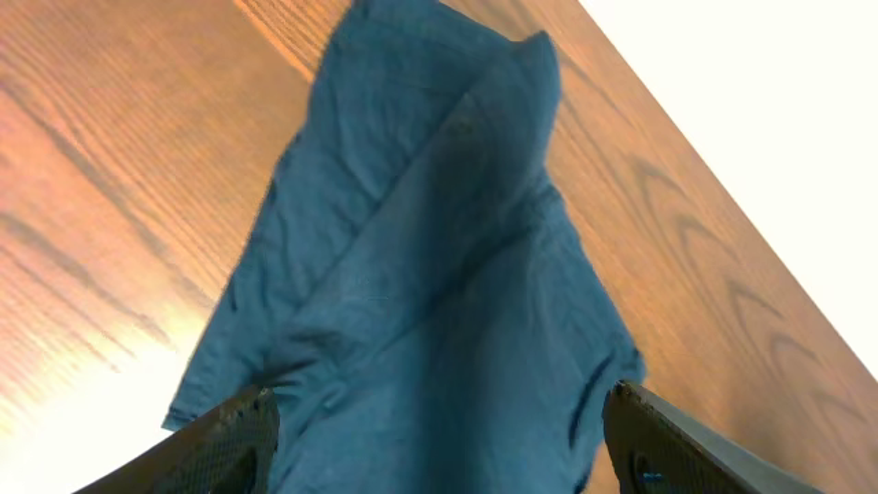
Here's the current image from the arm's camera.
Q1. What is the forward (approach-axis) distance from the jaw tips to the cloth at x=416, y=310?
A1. Approx. 23.3cm.

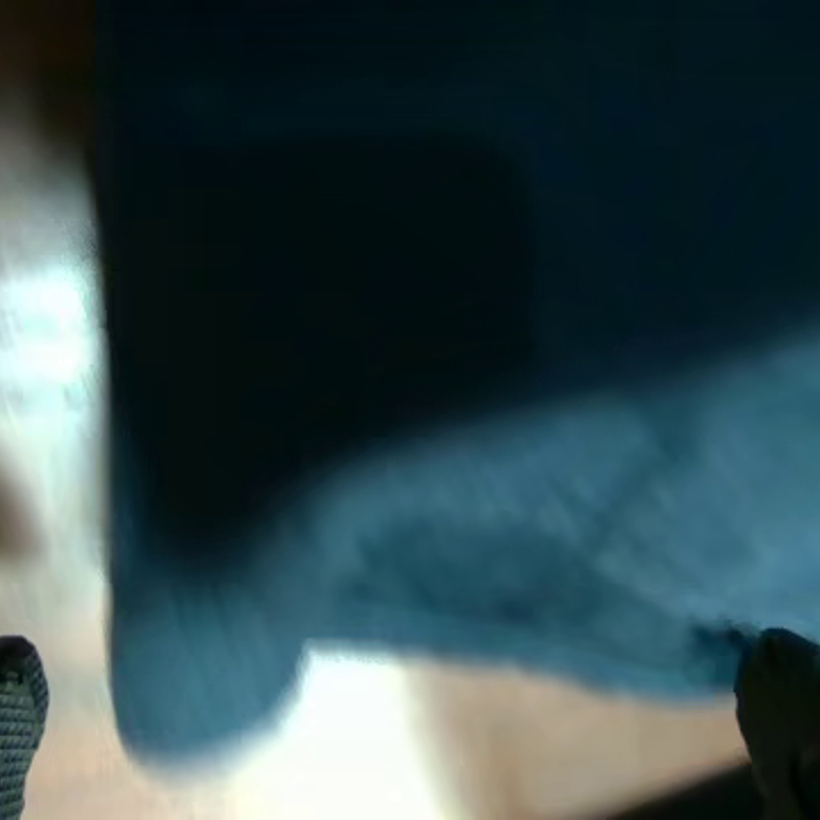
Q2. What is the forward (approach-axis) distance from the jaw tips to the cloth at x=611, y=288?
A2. Approx. 3.9cm.

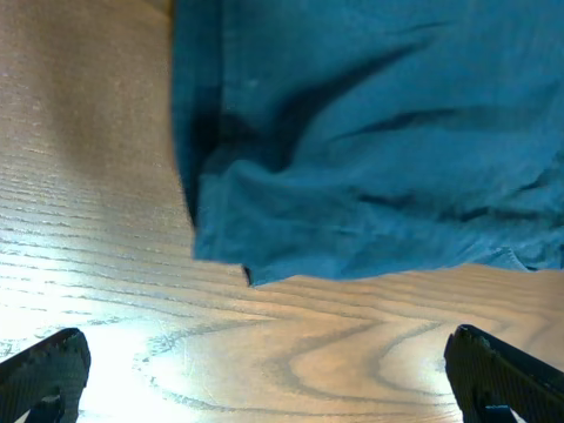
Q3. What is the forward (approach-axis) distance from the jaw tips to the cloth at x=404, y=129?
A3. Approx. 23.3cm.

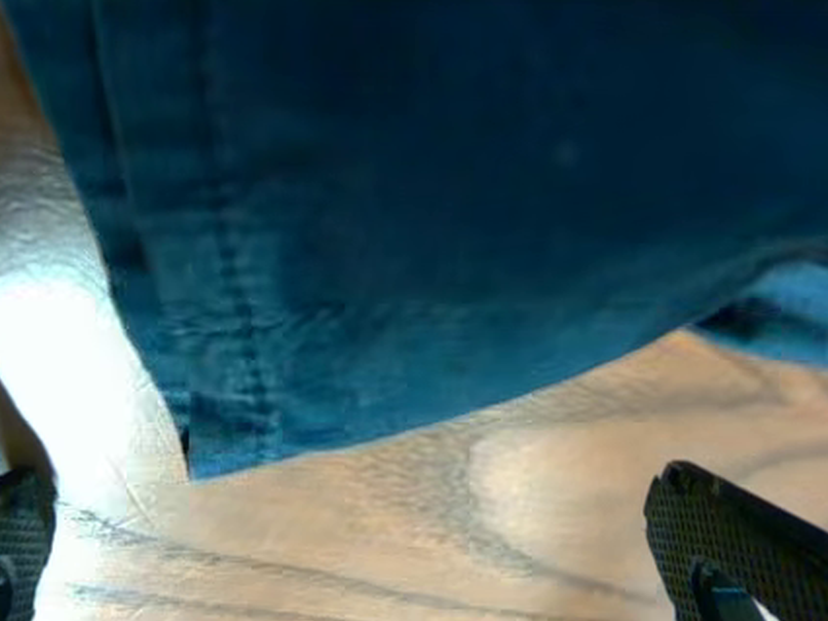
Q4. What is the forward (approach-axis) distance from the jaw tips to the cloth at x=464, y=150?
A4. Approx. 2.2cm.

